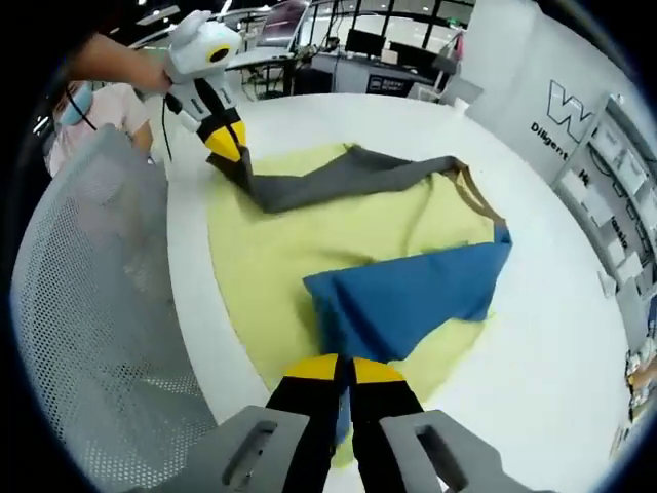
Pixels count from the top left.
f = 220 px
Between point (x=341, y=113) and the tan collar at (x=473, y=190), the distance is 34.5 cm.
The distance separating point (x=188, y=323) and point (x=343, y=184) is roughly 23.1 cm.
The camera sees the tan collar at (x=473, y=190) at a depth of 32.8 cm.
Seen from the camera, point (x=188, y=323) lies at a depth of 15.4 cm.
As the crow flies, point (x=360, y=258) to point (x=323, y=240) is 4.2 cm.
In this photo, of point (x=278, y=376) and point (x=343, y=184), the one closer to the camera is point (x=278, y=376).
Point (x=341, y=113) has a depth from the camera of 44.0 cm.
